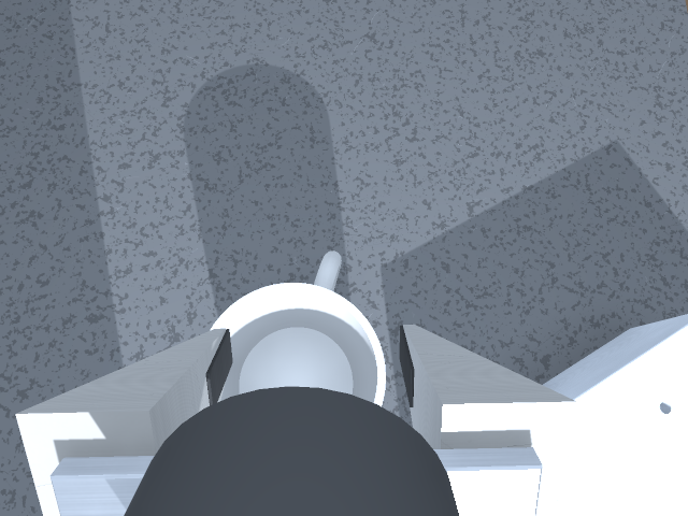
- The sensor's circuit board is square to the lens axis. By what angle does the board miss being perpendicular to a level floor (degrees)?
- 73°
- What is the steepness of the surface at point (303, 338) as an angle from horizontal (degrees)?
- 0°
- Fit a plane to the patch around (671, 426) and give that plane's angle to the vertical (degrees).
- 90°
